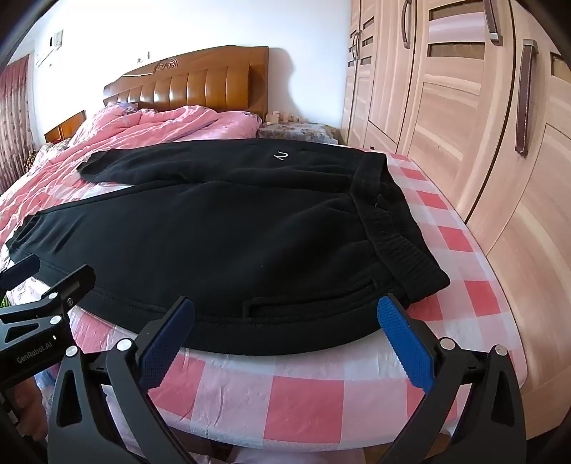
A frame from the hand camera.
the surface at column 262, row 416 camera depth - 12.7 cm
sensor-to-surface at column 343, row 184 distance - 32.8 cm
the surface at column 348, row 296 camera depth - 19.5 cm
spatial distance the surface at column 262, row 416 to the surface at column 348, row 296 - 13.1 cm
